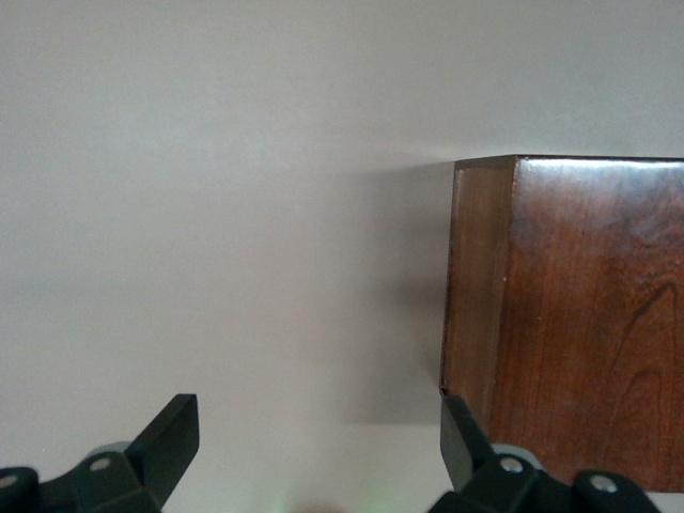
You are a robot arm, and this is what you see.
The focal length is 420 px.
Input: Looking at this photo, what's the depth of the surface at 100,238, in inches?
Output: 23.6 inches.
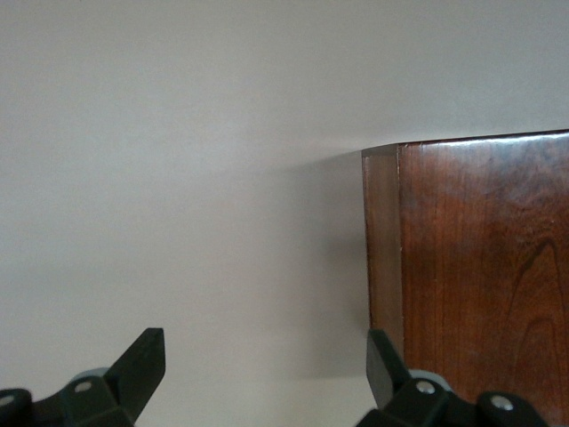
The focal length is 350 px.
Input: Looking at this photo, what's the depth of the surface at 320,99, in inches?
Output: 22.0 inches.
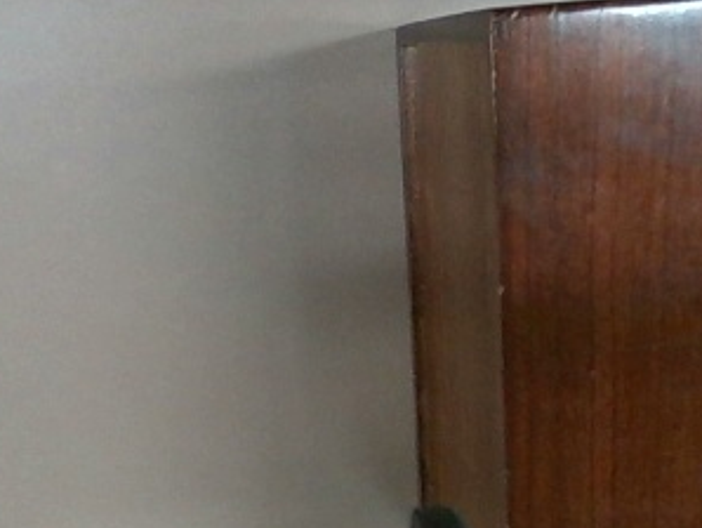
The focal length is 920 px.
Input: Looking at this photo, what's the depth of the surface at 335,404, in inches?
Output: 24.5 inches.
